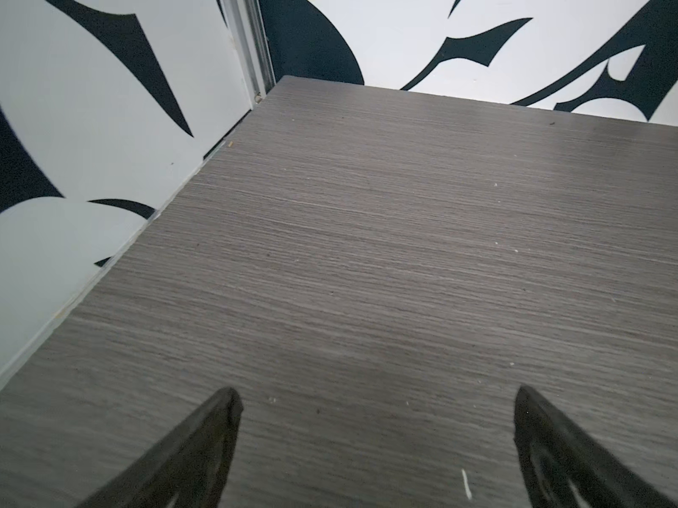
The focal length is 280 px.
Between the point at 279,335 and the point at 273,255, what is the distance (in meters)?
0.060

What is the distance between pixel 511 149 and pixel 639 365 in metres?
0.210

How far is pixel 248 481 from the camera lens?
0.140 m

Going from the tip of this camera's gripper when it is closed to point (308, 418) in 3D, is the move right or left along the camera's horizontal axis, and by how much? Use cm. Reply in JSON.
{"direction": "left", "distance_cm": 2.6}

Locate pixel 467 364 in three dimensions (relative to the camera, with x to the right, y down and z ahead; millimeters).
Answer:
(75, 60, 159)

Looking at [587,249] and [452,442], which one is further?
[587,249]

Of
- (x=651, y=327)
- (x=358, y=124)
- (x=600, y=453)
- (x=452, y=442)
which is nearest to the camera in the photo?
(x=600, y=453)

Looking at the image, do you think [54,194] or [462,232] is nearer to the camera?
[462,232]

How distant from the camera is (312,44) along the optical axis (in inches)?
15.46

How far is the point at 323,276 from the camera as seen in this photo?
7.99 inches

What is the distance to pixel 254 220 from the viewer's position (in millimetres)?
242

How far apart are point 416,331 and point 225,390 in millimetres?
113

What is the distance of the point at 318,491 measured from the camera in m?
0.134

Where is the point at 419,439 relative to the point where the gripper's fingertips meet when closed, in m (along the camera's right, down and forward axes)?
(0.030, 0.039, 0.046)

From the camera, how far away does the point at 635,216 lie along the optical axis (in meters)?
0.212

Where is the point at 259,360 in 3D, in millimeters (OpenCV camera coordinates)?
(-45, 57, 173)

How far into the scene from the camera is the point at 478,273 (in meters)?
0.193

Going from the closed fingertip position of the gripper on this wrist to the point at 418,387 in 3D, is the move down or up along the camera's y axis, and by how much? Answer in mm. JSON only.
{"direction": "down", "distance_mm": 21}

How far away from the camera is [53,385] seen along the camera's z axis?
0.581 ft

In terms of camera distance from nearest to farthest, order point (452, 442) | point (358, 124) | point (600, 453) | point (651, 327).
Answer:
point (600, 453), point (452, 442), point (651, 327), point (358, 124)

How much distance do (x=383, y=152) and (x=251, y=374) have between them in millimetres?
224

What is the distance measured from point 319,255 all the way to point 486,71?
0.334 meters

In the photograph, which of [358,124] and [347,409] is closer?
[347,409]

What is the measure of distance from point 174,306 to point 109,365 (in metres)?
0.041

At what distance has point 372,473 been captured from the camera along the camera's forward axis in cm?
13.6

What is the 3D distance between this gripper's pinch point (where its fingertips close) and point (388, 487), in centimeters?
6.5

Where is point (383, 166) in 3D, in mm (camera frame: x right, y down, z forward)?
(45, -82, 275)
